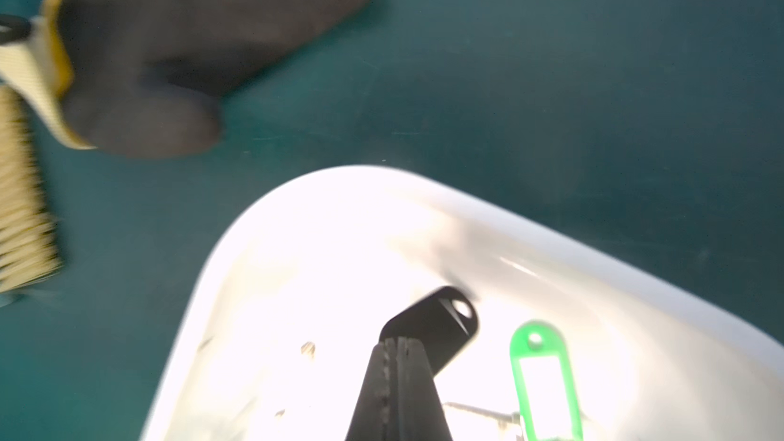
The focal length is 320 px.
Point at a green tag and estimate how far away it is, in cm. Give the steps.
Pixel: (542, 374)
Endpoints: (518, 398), (574, 388)
Size in the image = √((574 - 518)² + (398 - 388)²) = 57 px
Real size ≈ 2.1 cm
Distance = focal length · real size / size in the image = 320 · 2.1 / 57 = 11.8 cm
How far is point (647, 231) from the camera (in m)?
0.13
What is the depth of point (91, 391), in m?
0.17
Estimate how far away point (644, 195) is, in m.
0.13
